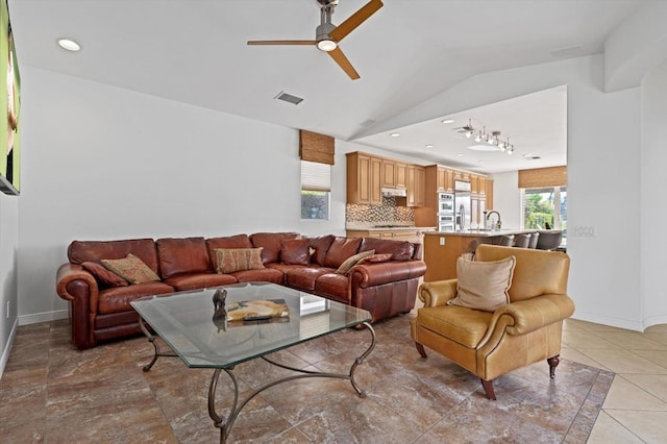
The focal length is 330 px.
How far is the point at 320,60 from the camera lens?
405cm

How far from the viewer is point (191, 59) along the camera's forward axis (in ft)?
12.2

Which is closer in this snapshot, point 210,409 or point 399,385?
point 210,409

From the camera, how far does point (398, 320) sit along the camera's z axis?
3.74 m

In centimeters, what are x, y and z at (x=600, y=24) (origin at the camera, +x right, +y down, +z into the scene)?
(258, -190, 314)

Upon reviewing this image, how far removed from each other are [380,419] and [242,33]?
373 centimetres

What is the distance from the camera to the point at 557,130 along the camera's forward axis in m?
5.55

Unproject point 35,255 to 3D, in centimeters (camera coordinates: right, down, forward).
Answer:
(-327, 37, 357)

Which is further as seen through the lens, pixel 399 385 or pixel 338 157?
pixel 338 157

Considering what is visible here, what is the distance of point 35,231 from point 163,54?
7.85ft

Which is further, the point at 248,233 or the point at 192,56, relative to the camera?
the point at 248,233

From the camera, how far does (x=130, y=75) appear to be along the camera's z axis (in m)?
3.83

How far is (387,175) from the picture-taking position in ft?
22.9

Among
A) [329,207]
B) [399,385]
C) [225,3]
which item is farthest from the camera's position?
[329,207]

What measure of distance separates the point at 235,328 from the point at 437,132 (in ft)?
16.6

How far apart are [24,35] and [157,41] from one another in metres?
1.15

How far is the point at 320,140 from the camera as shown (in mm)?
6008

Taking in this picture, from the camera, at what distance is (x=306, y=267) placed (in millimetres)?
4449

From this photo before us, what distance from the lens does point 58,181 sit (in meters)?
3.68

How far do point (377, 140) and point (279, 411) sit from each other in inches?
212

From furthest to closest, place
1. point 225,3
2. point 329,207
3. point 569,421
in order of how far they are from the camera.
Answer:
point 329,207, point 225,3, point 569,421

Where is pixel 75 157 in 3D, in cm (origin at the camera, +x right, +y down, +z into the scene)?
(-299, -74, 378)

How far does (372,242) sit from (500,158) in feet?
17.5
